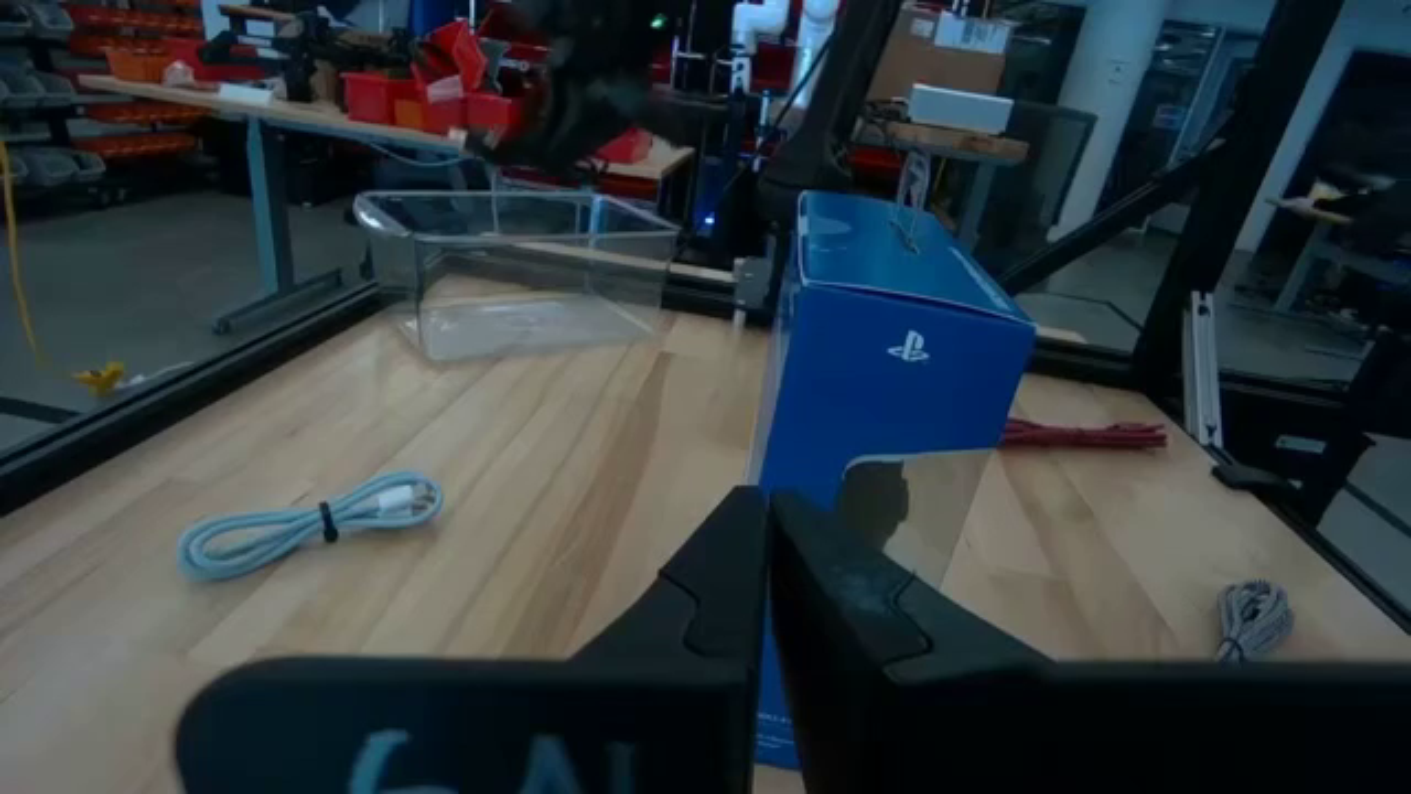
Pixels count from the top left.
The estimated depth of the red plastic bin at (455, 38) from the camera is 217.2 centimeters.
